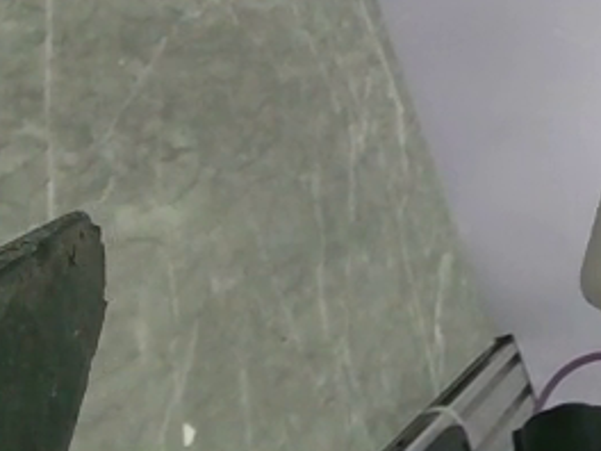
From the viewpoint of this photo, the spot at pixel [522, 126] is 84 centimeters away.
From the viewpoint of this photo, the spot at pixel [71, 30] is 47 centimeters away.
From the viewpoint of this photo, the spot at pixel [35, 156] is 43 centimeters away.
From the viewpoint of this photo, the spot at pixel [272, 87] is 63 centimeters away.
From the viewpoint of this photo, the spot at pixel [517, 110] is 84 centimeters away.
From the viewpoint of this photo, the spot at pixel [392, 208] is 74 centimeters away.
